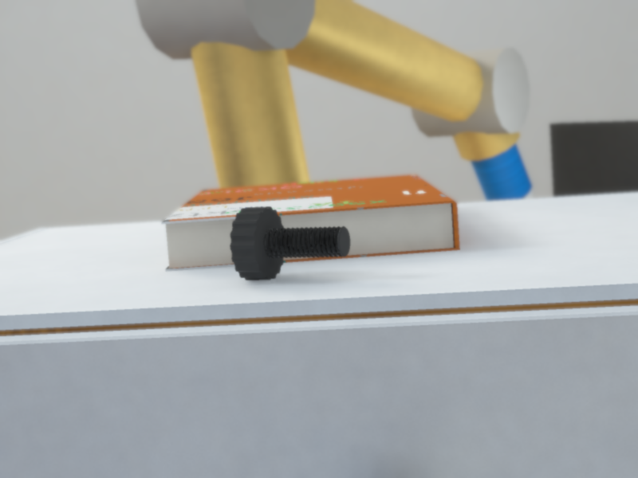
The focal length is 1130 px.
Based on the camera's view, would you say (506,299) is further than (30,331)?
No

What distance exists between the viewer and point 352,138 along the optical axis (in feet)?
14.079

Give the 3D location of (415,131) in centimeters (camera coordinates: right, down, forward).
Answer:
(35.8, -39.9, 422.1)

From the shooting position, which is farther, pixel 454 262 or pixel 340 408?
pixel 454 262

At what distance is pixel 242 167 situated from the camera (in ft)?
3.022

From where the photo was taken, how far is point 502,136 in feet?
4.349

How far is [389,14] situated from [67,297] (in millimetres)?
3865

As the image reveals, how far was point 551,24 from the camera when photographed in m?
4.034

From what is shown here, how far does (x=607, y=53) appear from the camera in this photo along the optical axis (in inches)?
157.28

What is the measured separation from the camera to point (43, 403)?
395mm

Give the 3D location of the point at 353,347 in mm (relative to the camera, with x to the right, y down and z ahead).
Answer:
(12, 36, 380)

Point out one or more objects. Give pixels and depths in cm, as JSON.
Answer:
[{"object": "book", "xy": [350, 204], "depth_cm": 50.4}]

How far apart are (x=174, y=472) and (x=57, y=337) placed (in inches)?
2.45

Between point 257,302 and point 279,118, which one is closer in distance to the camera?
point 257,302

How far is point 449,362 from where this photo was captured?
1.235 feet

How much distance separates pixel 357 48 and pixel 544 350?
2.285 feet

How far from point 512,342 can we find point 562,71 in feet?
12.507

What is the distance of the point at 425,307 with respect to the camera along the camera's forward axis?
0.387 metres
